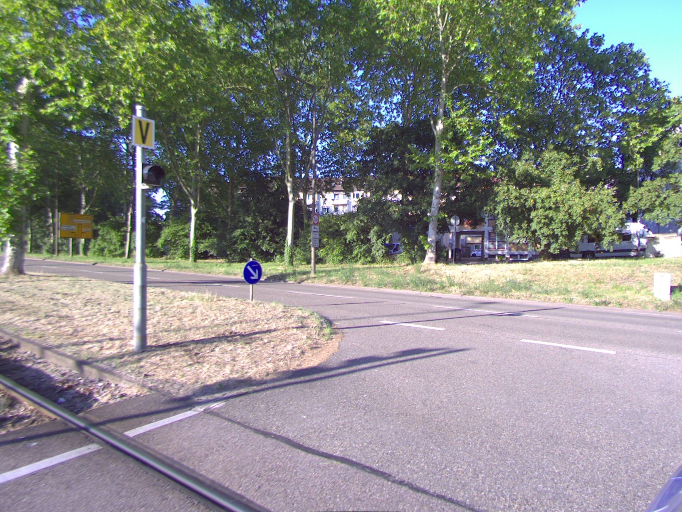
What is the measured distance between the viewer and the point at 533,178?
2358 centimetres

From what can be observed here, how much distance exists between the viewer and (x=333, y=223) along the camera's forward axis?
35153 millimetres

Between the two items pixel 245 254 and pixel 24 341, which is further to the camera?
pixel 245 254

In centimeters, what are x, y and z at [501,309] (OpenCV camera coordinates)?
(447, 144, 1162)

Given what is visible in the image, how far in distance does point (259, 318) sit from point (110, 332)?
2.49 meters

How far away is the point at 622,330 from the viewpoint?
8598 mm

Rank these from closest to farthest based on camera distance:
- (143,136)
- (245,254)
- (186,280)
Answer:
(143,136) < (186,280) < (245,254)

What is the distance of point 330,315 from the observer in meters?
9.58

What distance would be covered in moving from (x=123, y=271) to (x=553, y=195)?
25.3 metres

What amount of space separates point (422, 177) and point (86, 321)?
24.3 metres

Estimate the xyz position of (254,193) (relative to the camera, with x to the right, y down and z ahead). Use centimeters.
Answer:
(-836, -585, 4126)

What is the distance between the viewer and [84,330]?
744cm

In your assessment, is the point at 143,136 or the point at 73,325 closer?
the point at 143,136

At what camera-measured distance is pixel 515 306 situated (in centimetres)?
1261

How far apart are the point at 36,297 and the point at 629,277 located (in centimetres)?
1945

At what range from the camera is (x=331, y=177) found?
4583 centimetres

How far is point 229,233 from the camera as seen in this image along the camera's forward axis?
128ft

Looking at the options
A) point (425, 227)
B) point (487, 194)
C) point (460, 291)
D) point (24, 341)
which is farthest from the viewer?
point (425, 227)

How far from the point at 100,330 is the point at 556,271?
1677 centimetres

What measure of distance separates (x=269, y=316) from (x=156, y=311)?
2792 millimetres

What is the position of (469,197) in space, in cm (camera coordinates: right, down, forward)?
(840, -364, 2712)

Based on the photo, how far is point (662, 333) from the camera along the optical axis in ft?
27.7

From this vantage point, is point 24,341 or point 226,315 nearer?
point 24,341
